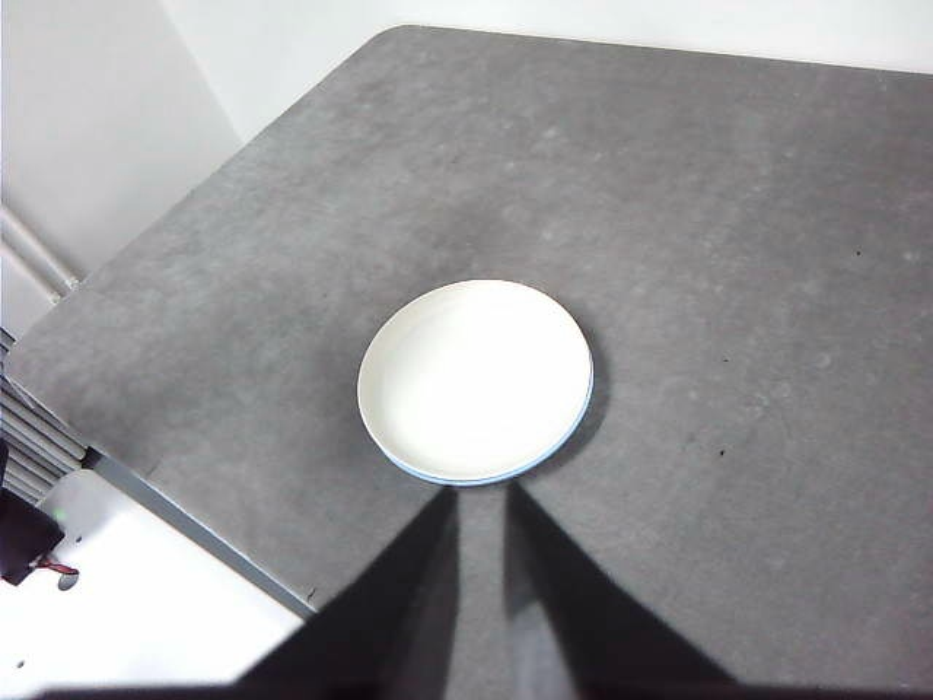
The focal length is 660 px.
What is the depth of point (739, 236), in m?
0.625
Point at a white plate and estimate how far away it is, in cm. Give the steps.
Pixel: (474, 385)
Opposite edges: (371, 434), (580, 330)
Size in the image = √((580 - 371)² + (434 - 330)²) = 233 px
Real size ≈ 20.0 cm
Distance from the camera = focal length × real size / size in the image = 660 × 20.0 / 233 = 56.7 cm
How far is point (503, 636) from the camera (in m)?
0.455
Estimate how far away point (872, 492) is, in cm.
45.6
